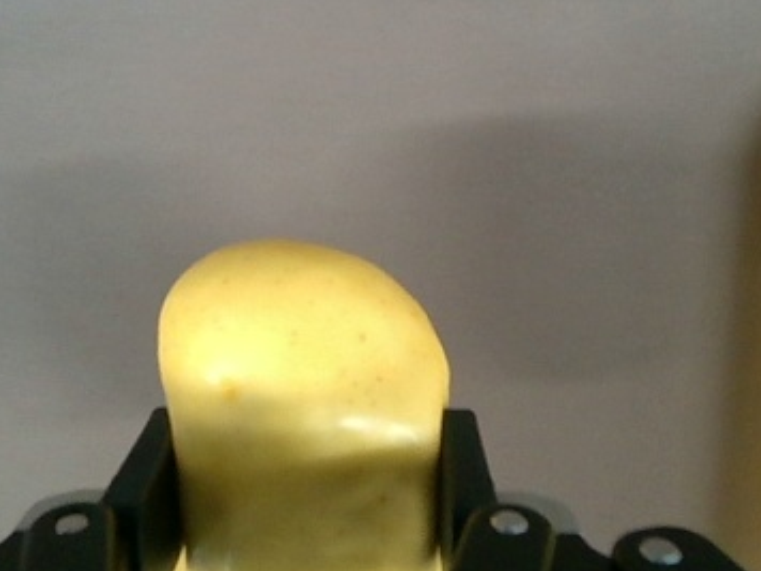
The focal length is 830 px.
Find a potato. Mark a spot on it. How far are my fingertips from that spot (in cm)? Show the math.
Where the fingertips would meet: at (313, 489), depth ≈ 16.4 cm
Potato: at (304, 424), depth ≈ 13.2 cm
Forward = object depth - fingertip depth = 13.2 - 16.4 = -3.2 cm
Right of the fingertips ≈ 0.1 cm
Down from the fingertips ≈ -2.3 cm
Straight-line distance = √(forward² + right² + down²) = √((-3.2)² + 0.1² + (-2.3)²) = 3.9 cm
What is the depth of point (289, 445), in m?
0.132
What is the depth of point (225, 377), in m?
0.134
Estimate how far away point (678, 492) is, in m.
0.289
